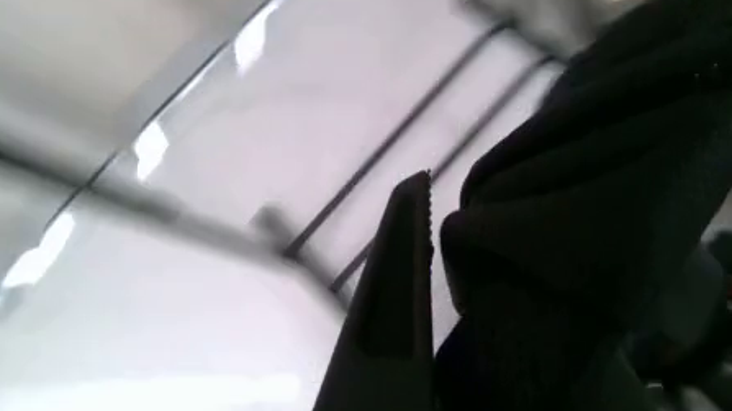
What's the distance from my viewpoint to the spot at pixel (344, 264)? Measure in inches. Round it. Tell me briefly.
From the viewpoint of this photo, the spot at pixel (344, 264) is 47 in away.
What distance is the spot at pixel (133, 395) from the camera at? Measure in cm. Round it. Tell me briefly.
The spot at pixel (133, 395) is at a depth of 129 cm.
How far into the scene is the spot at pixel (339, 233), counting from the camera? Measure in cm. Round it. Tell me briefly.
The estimated depth of the spot at pixel (339, 233) from the camera is 123 cm.
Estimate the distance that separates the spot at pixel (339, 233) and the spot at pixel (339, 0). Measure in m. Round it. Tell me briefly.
Straight-line distance, the spot at pixel (339, 233) to the spot at pixel (339, 0): 0.64 m.
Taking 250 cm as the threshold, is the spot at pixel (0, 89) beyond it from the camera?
nope
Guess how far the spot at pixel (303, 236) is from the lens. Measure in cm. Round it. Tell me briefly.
From where the picture was taken, the spot at pixel (303, 236) is about 125 cm away.
